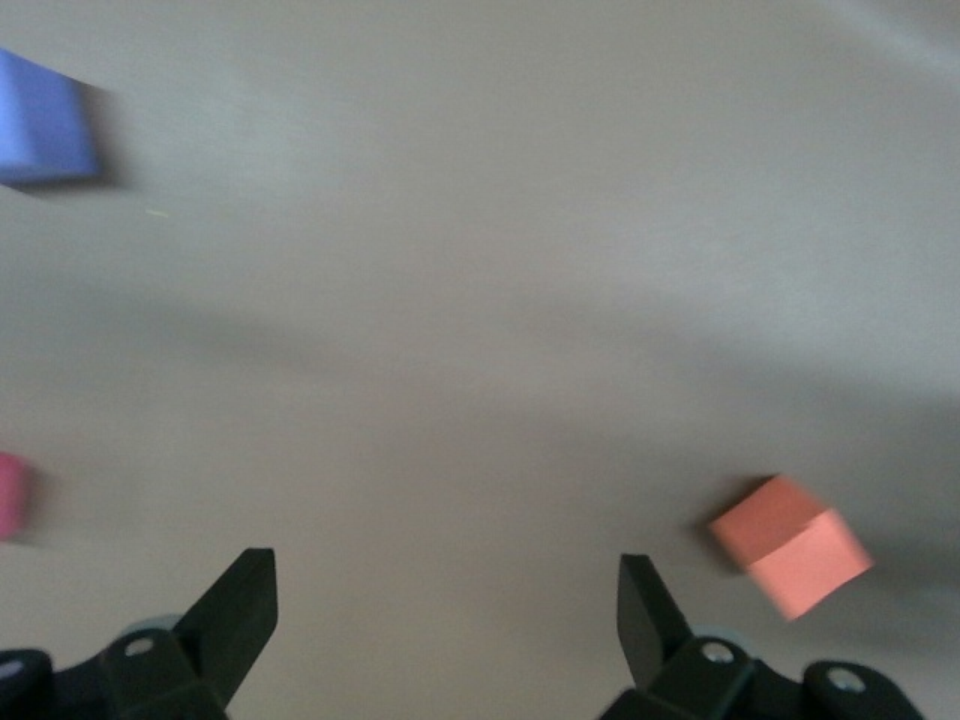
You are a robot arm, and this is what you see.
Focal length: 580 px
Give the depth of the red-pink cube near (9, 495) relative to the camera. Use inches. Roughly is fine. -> 16
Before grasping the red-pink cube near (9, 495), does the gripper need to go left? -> yes
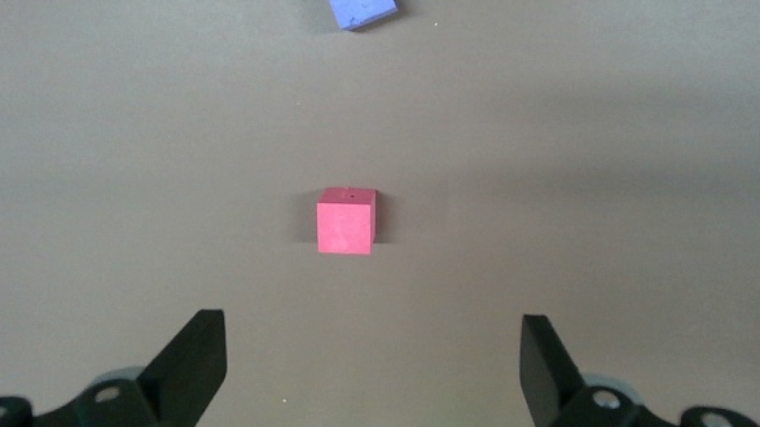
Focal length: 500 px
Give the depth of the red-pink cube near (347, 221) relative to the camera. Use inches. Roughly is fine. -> 22
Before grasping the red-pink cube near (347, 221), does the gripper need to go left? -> yes
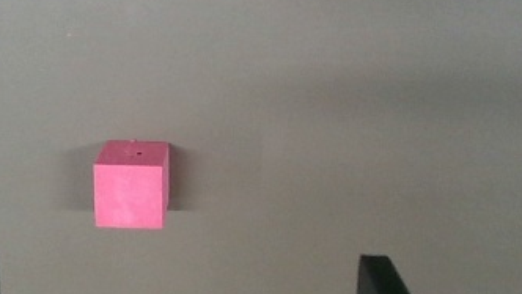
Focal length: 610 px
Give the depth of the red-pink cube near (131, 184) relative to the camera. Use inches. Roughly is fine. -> 21
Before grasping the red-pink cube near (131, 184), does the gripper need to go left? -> yes
